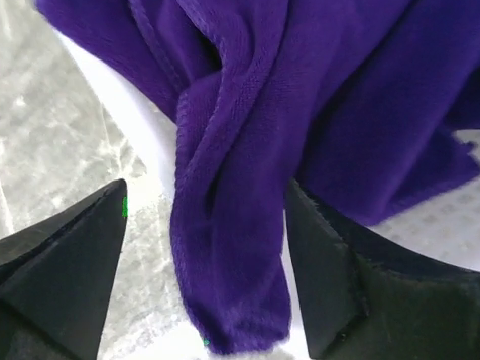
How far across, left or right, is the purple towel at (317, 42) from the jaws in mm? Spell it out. forty-three millimetres right
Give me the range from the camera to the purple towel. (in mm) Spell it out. one hundred fifty-four millimetres
